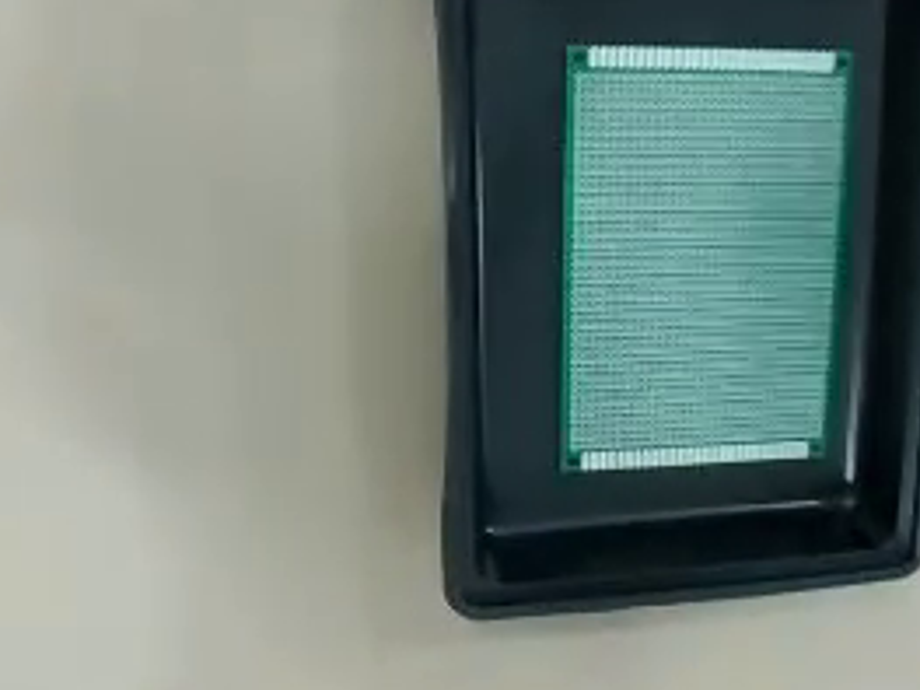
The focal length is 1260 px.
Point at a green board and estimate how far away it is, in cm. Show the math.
Position in the image: (701, 152)
Edge pixels: (701, 463), (710, 49)
Span in pixels = √((710 - 701)² + (463 - 49)²) = 414 px
Real span ≈ 11.8 cm
Depth = focal length · real span / span in pixels = 1260 · 11.8 / 414 = 35.9 cm
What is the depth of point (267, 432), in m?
0.34
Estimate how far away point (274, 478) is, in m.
0.34
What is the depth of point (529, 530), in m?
0.36
